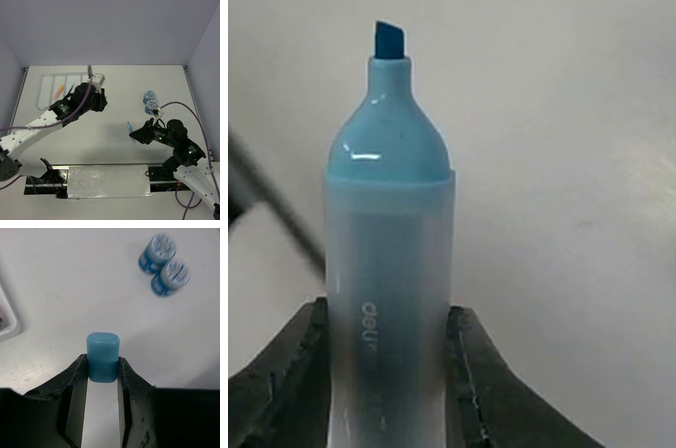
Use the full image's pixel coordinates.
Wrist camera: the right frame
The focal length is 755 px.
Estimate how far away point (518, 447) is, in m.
0.078
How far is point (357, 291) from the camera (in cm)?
13.7
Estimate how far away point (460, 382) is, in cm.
10.2
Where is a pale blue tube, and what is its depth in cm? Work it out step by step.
Position in the image: (389, 328)
Edges: (328, 279), (449, 283)
Apparent size = √((449 - 328)² + (283 - 279)²) = 121 px
Physical size ≈ 2.3 cm
Distance = focal length × physical size / apparent size = 755 × 2.3 / 121 = 14.4 cm
